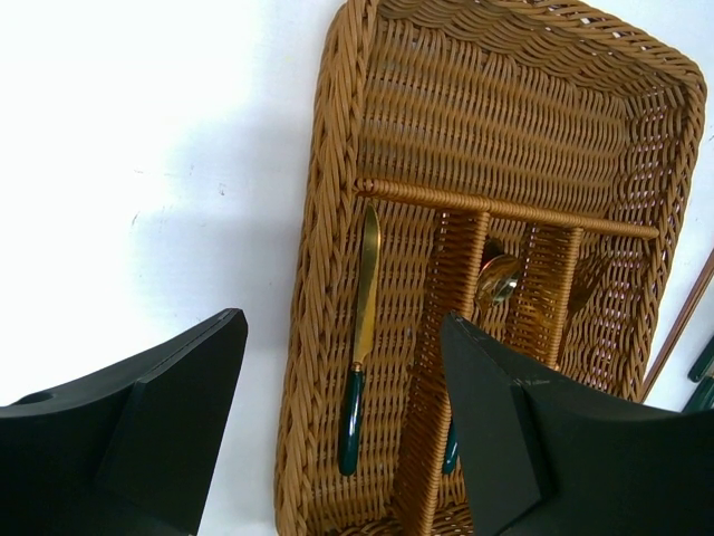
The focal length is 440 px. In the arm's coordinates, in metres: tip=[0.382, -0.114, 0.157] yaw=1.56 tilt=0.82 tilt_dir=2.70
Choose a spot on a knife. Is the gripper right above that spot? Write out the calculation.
Knife: pixel (348, 446)
Spot straight below the gripper: (255, 265)
Offset right in the image ≈ 0.059 m
Offset up in the image ≈ -0.131 m
Image right, in the arm's axes = (cos(yaw), sin(yaw)) = (cos(1.56), sin(1.56)) = (0.011, 1.000)
Image up, in the arm's axes = (-sin(yaw), cos(yaw)) = (-1.000, 0.011)
Move = offset right × image right + offset up × image up = 0.059 × (0.011, 1.000) + (-0.131) × (-1.000, 0.011) = (0.132, 0.058) m
Target = tip + move = (0.382, -0.114) + (0.132, 0.058) = (0.514, -0.056) m
Distance to move = √(0.132² + 0.058²) = 0.144 m
Lined up (within 0.02 m)? 0.144 ≥ 0.02, so no
